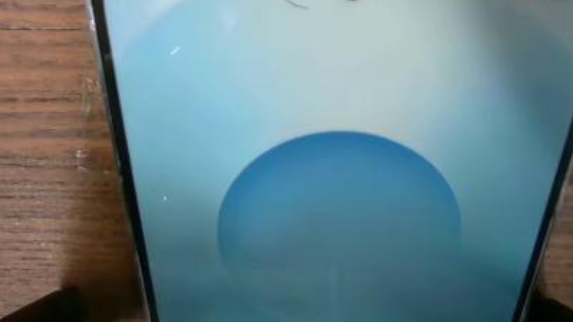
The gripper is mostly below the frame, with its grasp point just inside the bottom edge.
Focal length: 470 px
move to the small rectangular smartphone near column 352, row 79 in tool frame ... Right by 0.007 metres, then up by 0.052 metres, then back by 0.005 metres
